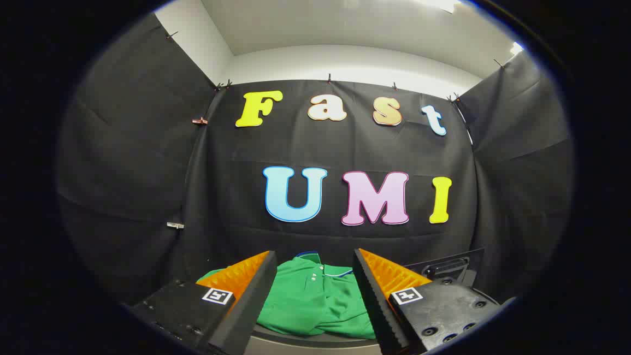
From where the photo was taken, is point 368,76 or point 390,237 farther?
point 368,76

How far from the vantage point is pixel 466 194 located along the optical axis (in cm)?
111.2

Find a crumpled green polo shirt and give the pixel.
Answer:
[313,301]

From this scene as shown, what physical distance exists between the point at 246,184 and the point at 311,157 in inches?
19.18

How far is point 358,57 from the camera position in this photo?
1587mm

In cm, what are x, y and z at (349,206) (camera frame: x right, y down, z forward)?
(21.3, 20.8, 110.2)

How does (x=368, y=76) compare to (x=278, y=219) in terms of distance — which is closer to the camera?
(x=278, y=219)

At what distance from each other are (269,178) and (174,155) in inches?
29.33

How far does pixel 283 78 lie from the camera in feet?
4.90

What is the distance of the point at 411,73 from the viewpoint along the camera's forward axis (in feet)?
5.04

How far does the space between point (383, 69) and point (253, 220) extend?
2115 millimetres

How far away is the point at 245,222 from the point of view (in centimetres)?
108.6

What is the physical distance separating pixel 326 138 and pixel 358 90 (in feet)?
2.17

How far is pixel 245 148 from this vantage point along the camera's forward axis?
1.20 m

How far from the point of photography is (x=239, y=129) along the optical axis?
124.1cm

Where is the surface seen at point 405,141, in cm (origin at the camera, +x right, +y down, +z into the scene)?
(68.8, -32.1, 123.2)

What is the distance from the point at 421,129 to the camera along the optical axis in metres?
1.27
